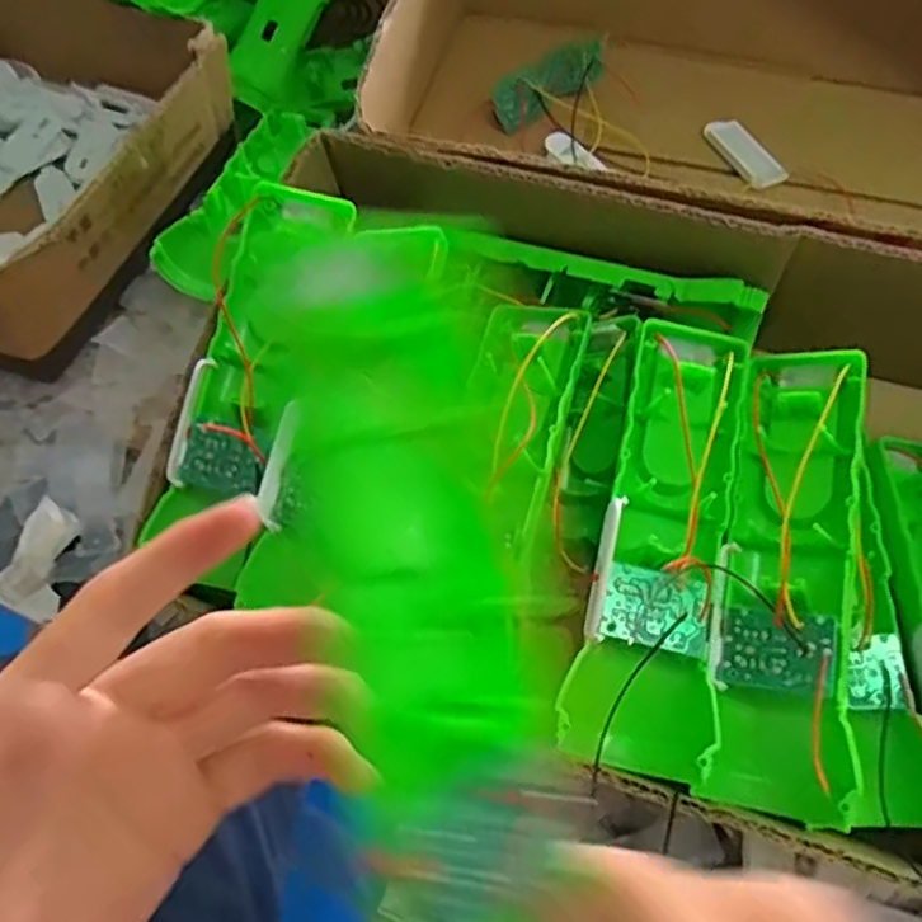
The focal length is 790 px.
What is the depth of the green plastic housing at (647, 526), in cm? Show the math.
Edges: (725, 336), (626, 772)
Physical size ~ 16.0 cm
Size in pixels = sqrt((725 - 626)**2 + (772 - 336)**2) = 447 px
Depth = focal length * physical size / size in pixels = 790 * 16.0 / 447 = 28.3 cm
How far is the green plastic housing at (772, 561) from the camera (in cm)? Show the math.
Edges: (784, 353), (778, 817)
Physical size ~ 16.0 cm
Size in pixels = sqrt((784 - 778)**2 + (817 - 353)**2) = 464 px
Depth = focal length * physical size / size in pixels = 790 * 16.0 / 464 = 27.2 cm
